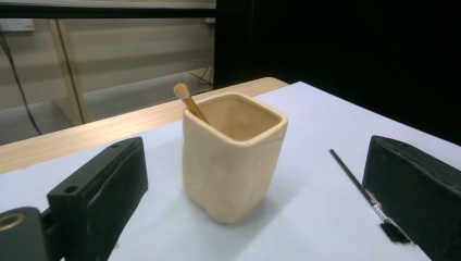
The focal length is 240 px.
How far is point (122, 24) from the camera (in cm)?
128.2
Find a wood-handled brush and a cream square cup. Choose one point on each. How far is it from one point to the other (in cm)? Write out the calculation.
Wood-handled brush: at (182, 91), depth ≈ 21.1 cm
Cream square cup: at (231, 147), depth ≈ 18.9 cm
Gap across the image ≈ 6.5 cm
Depth gap = 21.1 - 18.9 = 2.2 cm
Distance = √(gap across the image² + depth gap²) = √(6.5² + 2.2²) = 6.9 cm
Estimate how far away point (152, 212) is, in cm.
25.2
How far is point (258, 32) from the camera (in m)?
1.422
